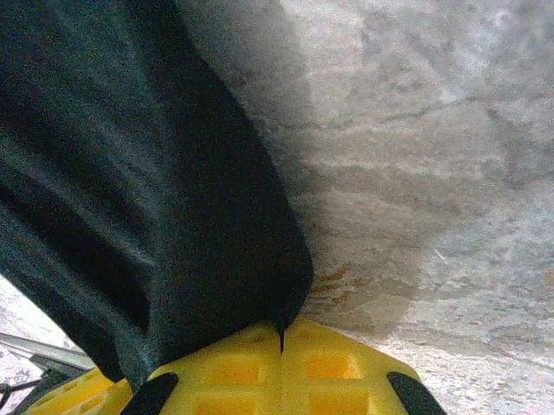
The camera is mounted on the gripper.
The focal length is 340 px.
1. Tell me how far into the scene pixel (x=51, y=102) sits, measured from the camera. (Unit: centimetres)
Around 7.9 centimetres.
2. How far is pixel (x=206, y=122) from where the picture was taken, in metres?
0.062 metres from the camera.
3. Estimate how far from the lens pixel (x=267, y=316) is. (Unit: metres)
I'd estimate 0.087 metres.
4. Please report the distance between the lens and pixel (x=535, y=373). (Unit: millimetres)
Close to 73 millimetres.
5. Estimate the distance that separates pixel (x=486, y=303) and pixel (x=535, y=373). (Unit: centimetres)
I get 2.3 centimetres.
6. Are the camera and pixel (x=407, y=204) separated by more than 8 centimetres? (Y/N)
N
